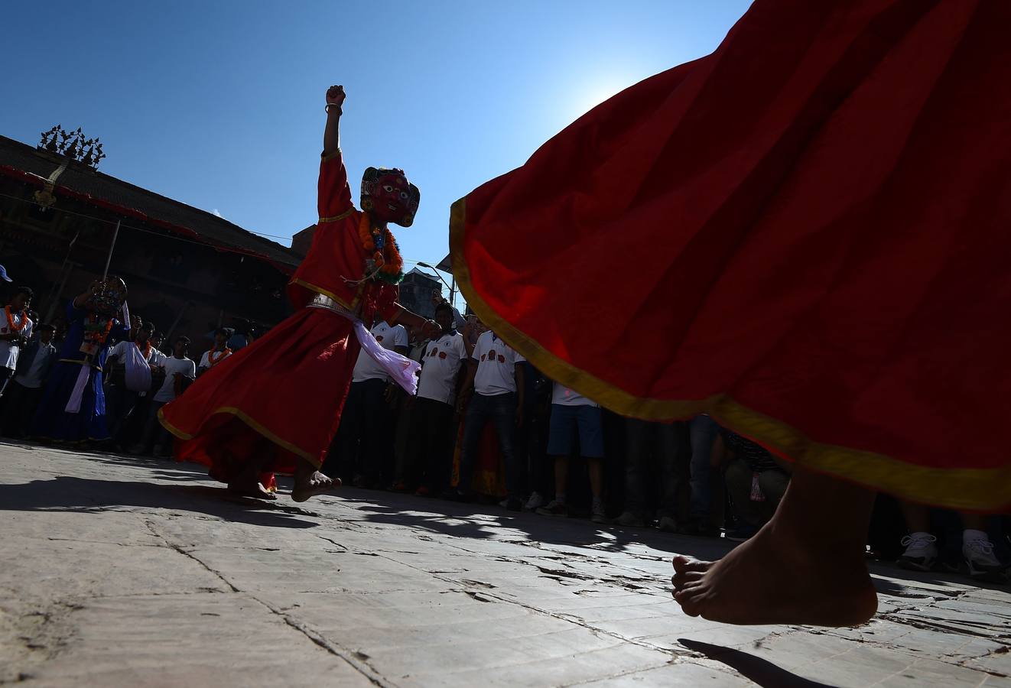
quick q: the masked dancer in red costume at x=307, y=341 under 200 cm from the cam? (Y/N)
N.

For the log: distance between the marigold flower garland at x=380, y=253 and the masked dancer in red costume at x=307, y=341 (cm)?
55

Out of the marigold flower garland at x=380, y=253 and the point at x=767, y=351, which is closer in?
point at x=767, y=351

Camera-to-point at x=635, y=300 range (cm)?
170

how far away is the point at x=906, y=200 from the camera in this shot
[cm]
159

